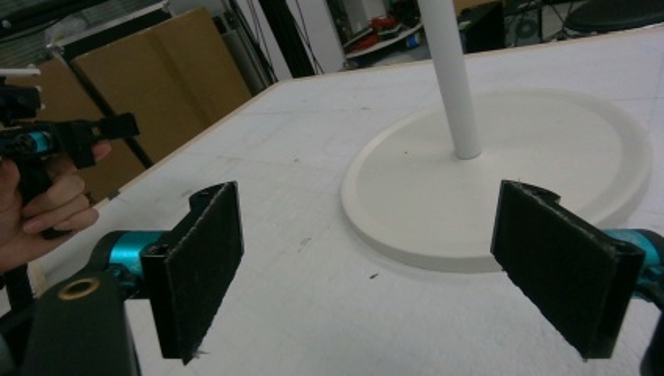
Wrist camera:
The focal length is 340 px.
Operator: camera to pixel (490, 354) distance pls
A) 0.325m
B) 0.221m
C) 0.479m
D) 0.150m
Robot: D)
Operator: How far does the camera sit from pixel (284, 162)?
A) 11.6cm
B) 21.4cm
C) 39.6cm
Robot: C)
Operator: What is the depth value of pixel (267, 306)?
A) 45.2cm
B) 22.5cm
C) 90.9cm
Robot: B)
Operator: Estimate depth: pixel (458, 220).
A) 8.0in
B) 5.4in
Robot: A)
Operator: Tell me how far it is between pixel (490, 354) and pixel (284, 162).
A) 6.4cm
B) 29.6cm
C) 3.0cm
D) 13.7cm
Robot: B)
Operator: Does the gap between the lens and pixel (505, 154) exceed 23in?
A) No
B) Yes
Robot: A)
